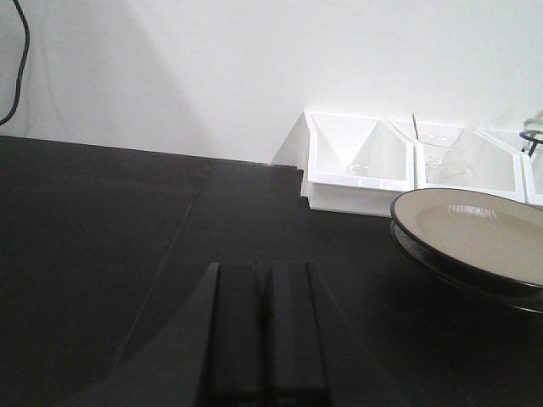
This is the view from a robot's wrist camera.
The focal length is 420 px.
**For this image, determine the depth of the top plate at (x=484, y=231).**
50.9 centimeters.

**For this image, determine the depth of point (x=490, y=167).**
68.3 centimeters.

**For this image, determine the depth of point (x=92, y=186).**
64.9 centimeters.

**For this image, determine the depth of point (x=344, y=81).**
78.6 centimeters.

**For this image, determine the depth of point (x=217, y=137).**
83.3 centimeters.

